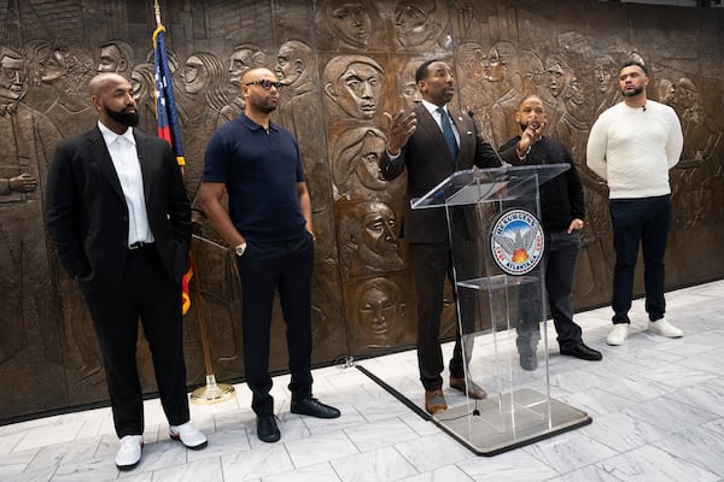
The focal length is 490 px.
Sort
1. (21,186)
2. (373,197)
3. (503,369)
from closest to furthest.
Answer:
(503,369) < (21,186) < (373,197)

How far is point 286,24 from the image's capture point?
11.1 ft

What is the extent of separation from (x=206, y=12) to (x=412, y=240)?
6.87ft

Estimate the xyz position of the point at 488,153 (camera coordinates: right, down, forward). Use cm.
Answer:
(72, -50, 276)

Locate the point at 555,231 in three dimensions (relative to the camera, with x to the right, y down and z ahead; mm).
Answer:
(1263, -59, 3168)

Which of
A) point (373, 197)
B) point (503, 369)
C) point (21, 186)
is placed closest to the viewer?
point (503, 369)

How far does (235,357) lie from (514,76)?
10.3 feet

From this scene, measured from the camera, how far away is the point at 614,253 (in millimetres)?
4492

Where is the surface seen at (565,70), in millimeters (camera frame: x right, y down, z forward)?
(1782, -1496, 4258)

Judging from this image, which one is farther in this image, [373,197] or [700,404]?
[373,197]

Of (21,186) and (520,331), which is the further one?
(21,186)

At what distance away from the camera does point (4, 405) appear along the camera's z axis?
116 inches

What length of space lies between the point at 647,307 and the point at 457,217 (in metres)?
2.29

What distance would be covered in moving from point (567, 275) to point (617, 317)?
0.73 meters

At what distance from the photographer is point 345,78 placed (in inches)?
139

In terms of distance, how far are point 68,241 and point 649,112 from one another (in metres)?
3.75

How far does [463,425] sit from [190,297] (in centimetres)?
193

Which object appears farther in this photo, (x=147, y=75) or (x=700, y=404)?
(x=147, y=75)

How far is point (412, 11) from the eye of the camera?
3717mm

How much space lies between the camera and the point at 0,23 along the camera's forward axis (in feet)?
9.46

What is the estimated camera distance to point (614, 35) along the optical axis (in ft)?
14.7

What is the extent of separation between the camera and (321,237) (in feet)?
11.4

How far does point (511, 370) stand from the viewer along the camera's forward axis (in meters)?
2.24
